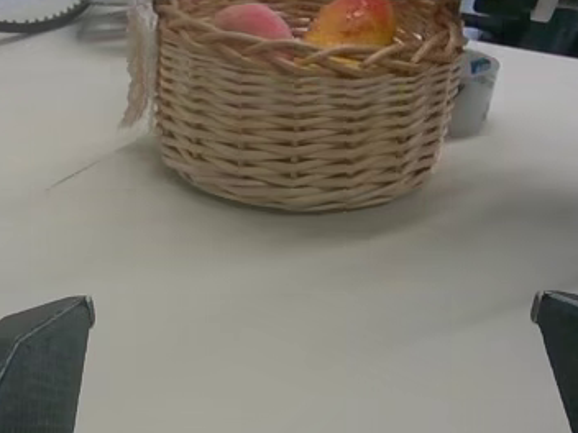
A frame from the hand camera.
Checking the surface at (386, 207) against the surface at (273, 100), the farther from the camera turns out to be the surface at (386, 207).
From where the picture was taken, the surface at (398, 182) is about 41.3 centimeters away.
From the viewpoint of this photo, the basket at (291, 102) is 36.3 centimeters away.
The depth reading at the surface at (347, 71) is 35.6 centimeters.
